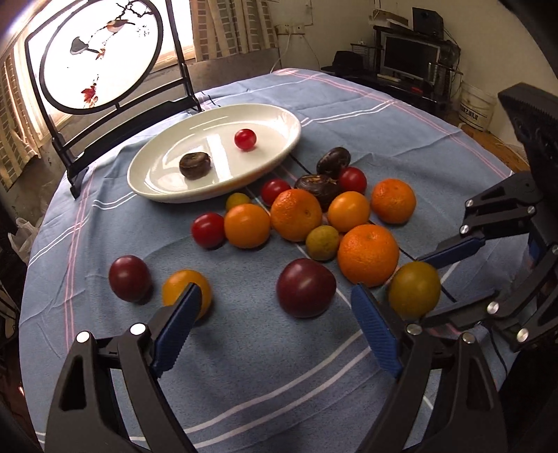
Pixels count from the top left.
> Is it the surface at x=374, y=280 or the surface at x=399, y=137 that's farther from the camera?
(A) the surface at x=399, y=137 (B) the surface at x=374, y=280
A
> how far away is the surface at x=352, y=145 from the camera in this shot
(A) 1.5 in (B) 5.7 in (C) 11.0 in (D) 3.0 in
C
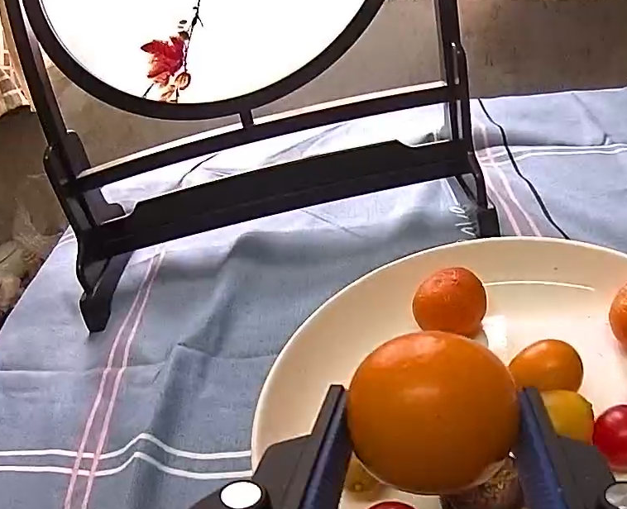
> Is it the surface at x=551, y=254 or the surface at x=416, y=504 that's farther from the camera?
(A) the surface at x=416, y=504 (B) the surface at x=551, y=254
B
> how far away is the surface at x=563, y=322 from the camera in this shot
(A) 10.8 in (B) 5.1 in
A
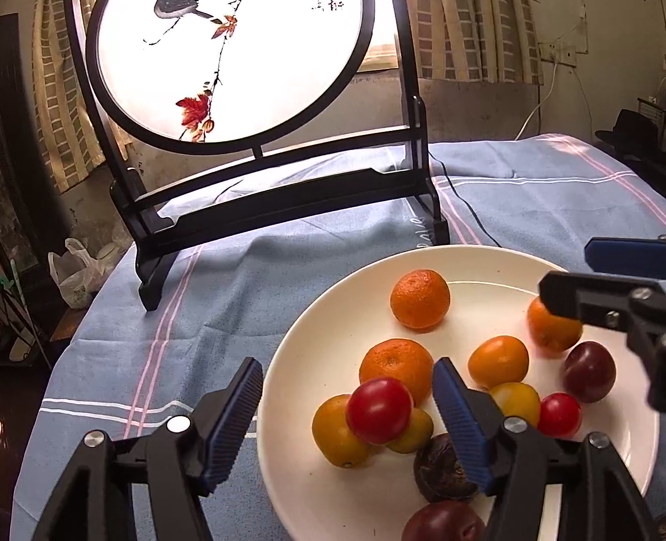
> Is it the surface at x=157, y=447 or the surface at x=516, y=67 that's farther from the camera?
(A) the surface at x=516, y=67 (B) the surface at x=157, y=447
A
> how far away is the surface at x=353, y=473 from the camera in this shot
(A) 2.6 in (B) 3.9 in (C) 8.8 in (D) 5.8 in
D
